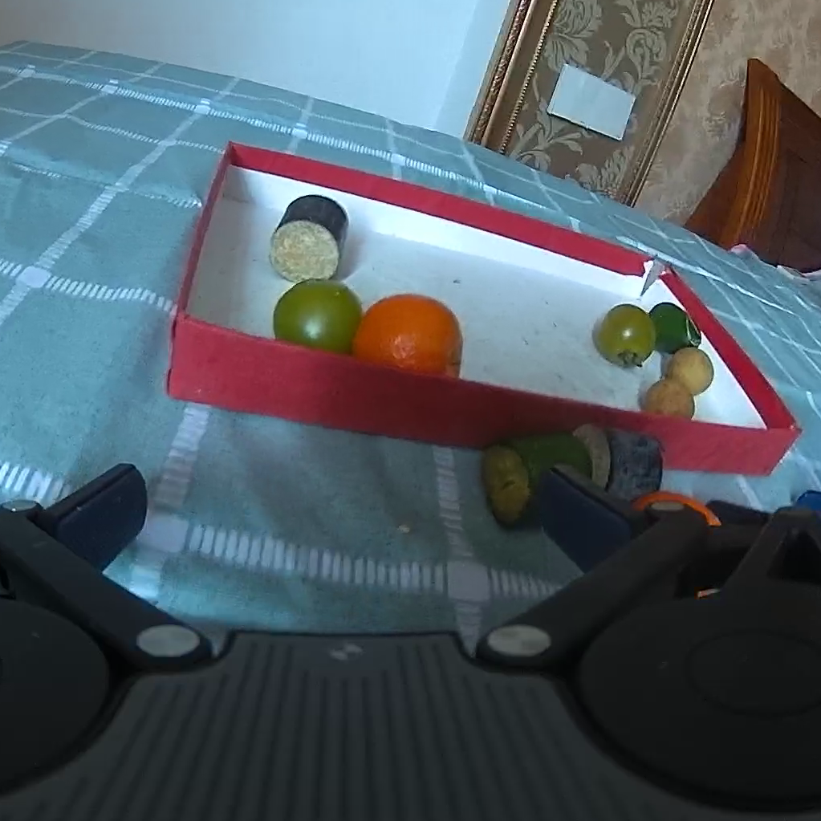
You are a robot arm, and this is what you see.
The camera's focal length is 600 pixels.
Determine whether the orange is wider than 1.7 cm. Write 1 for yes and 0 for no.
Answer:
1
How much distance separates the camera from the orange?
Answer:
20.2 cm.
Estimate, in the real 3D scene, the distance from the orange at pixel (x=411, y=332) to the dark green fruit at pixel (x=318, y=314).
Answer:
3.4 cm.
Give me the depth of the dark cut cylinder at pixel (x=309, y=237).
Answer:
27.0 cm.
